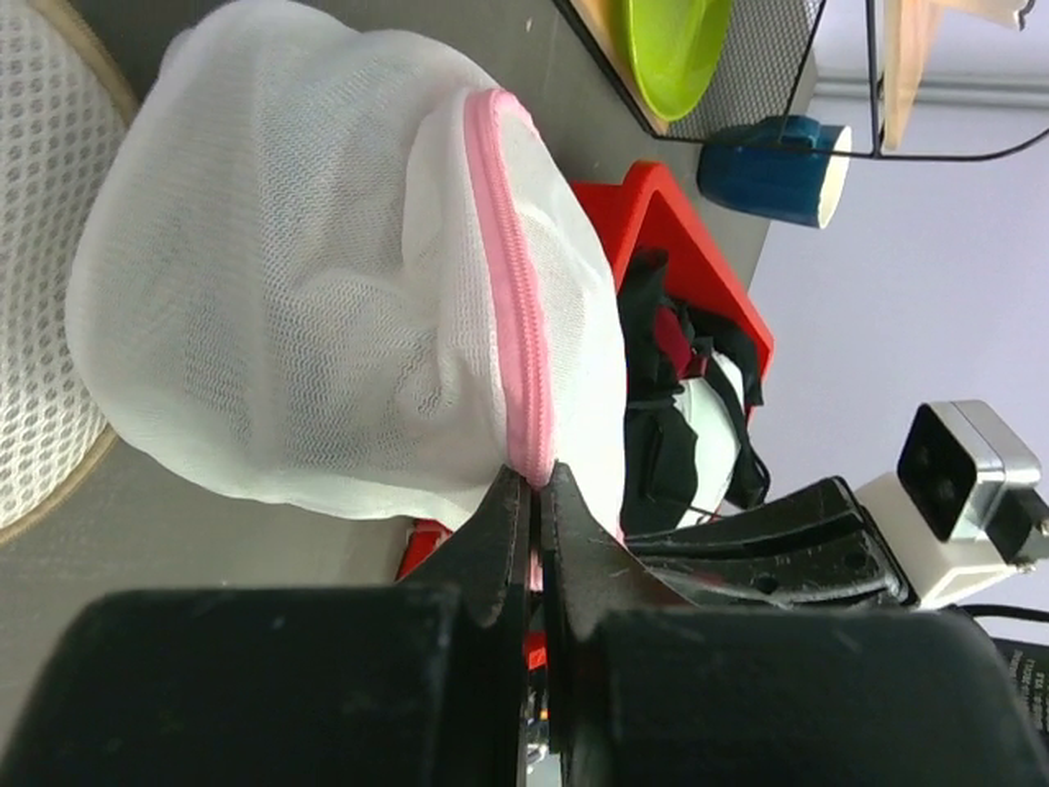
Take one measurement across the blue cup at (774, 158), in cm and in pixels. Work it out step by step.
Real size ~ 8.5 cm
Edges: (762, 215), (784, 119)
Apparent size = sqrt((784 - 762)**2 + (215 - 119)**2) = 98 px
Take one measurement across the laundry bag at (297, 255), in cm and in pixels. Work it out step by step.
Real size ~ 12.1 cm
Edges: (91, 217), (616, 316)
Apparent size = sqrt((616 - 91)**2 + (316 - 217)**2) = 534 px
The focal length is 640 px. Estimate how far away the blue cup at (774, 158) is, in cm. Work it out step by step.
Depth = focal length * real size / apparent size = 640 * 8.5 / 98 = 55.5 cm
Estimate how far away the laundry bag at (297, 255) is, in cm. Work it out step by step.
Depth = focal length * real size / apparent size = 640 * 12.1 / 534 = 14.5 cm
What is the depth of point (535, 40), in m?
0.340
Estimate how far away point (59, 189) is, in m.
0.166
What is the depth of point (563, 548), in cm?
9.3
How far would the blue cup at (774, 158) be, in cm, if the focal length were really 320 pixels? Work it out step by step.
Depth = focal length * real size / apparent size = 320 * 8.5 / 98 = 27.8 cm
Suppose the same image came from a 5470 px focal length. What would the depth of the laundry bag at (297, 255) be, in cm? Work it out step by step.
Depth = focal length * real size / apparent size = 5470 * 12.1 / 534 = 123.9 cm
